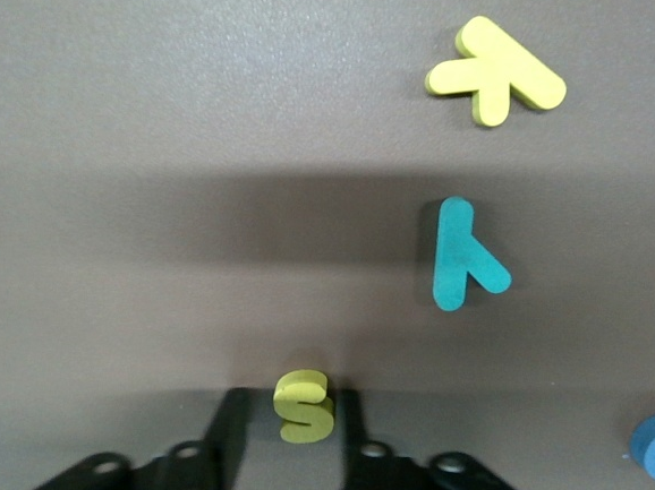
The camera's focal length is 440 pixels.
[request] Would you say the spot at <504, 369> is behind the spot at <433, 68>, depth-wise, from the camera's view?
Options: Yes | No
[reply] Yes
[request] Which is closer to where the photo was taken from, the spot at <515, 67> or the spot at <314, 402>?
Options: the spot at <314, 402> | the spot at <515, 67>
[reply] the spot at <515, 67>
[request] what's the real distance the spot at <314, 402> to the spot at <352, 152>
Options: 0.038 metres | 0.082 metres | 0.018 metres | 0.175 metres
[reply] 0.082 metres
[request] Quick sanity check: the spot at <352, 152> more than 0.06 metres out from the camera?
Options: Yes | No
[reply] Yes
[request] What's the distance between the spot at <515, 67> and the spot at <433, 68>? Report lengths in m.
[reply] 0.021 metres
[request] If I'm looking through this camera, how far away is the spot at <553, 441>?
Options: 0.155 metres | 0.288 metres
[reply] 0.155 metres
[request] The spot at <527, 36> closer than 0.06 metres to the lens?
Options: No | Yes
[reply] No
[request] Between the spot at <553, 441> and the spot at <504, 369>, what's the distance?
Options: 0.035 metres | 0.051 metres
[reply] 0.035 metres
